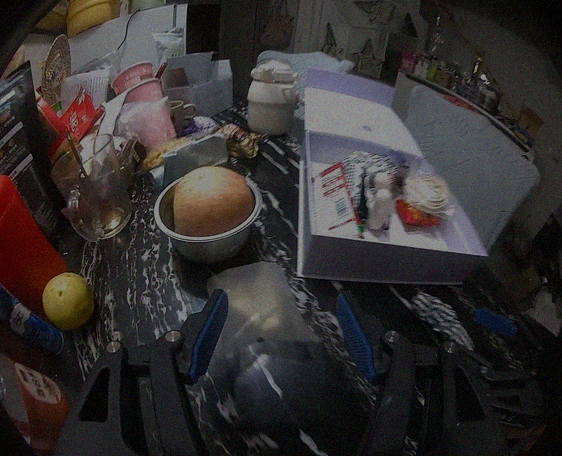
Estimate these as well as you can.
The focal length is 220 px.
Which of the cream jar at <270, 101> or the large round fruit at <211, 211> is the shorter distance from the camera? The large round fruit
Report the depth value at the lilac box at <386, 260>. Roughly 174 millimeters
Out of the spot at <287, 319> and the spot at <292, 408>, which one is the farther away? The spot at <287, 319>
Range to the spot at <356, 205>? Roughly 229 millimeters
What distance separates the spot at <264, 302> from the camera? Roughly 177 millimeters
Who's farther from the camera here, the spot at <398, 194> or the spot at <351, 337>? The spot at <398, 194>
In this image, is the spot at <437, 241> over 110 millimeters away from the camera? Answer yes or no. Yes
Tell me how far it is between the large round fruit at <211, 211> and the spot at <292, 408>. Roughly 163 millimeters
